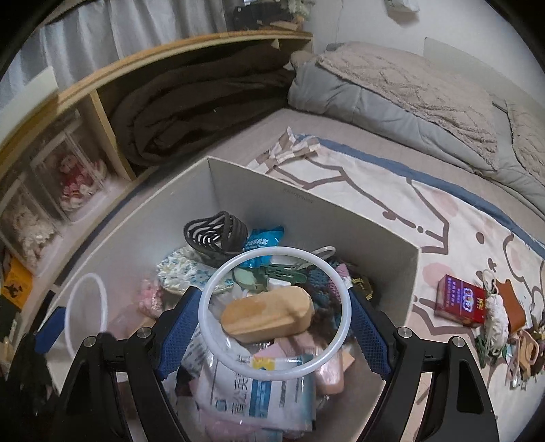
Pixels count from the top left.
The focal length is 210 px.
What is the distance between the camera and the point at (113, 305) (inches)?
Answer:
About 7.3 inches.
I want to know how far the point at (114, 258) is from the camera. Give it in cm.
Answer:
It's roughly 17.4 centimeters from the lens.
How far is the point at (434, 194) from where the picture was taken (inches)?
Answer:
I'd estimate 12.1 inches.
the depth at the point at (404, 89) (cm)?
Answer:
Approximately 43.2 centimeters.
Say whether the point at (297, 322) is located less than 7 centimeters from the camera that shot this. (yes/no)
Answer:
No
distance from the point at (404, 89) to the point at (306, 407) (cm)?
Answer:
Approximately 74.9 centimeters.
